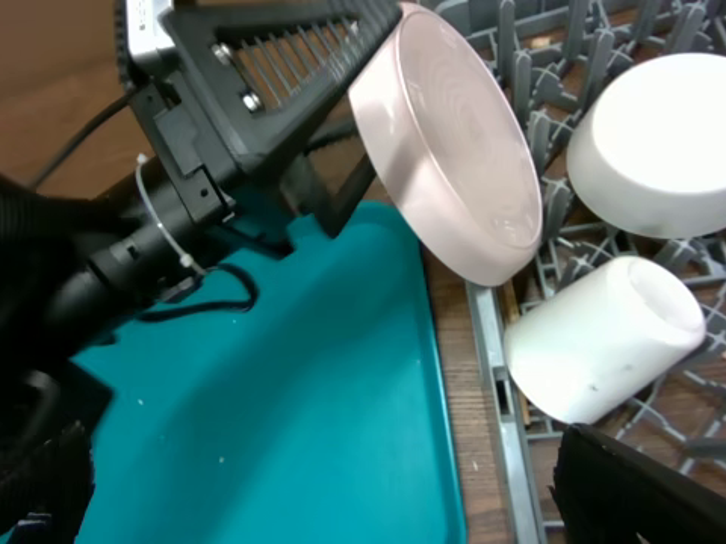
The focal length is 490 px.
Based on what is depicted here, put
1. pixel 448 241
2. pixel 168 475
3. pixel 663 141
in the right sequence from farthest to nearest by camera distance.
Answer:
pixel 168 475 → pixel 663 141 → pixel 448 241

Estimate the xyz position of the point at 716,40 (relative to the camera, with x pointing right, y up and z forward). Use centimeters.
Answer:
(27.1, 17.9, 39.9)

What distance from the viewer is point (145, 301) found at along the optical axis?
0.212 metres

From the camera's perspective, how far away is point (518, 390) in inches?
11.47

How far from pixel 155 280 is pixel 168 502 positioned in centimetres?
27.7

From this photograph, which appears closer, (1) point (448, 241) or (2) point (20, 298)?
(2) point (20, 298)

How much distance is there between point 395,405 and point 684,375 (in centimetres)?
19.3

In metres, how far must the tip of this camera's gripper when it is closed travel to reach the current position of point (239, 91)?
0.117

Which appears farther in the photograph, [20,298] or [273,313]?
[273,313]

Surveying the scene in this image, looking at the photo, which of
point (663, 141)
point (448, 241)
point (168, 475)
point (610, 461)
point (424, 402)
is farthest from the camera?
point (168, 475)

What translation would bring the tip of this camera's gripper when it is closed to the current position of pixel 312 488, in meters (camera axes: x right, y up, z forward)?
(-0.031, -0.131, 0.277)

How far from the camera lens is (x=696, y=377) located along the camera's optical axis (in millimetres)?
333

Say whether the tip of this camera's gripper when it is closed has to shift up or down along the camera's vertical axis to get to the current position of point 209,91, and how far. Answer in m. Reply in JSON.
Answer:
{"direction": "up", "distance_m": 0.092}

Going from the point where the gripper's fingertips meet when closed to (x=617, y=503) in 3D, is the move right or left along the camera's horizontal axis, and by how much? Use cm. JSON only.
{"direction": "right", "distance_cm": 4.8}

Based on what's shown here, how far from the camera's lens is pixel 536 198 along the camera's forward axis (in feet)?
1.094

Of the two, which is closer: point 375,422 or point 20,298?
point 20,298

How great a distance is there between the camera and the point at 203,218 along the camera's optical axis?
0.573 feet

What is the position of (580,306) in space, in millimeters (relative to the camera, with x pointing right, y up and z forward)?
(115, -18, 271)

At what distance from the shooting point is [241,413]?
0.406 m

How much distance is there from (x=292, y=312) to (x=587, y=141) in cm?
25.7

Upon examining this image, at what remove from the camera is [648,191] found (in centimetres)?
29.9

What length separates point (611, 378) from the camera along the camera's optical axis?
26.8 cm

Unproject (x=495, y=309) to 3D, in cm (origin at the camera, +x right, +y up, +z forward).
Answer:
(7.4, -2.1, 28.6)

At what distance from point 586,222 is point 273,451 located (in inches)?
11.75

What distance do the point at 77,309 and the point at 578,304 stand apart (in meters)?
0.247

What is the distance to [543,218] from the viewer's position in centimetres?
35.9

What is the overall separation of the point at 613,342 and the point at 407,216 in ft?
0.406
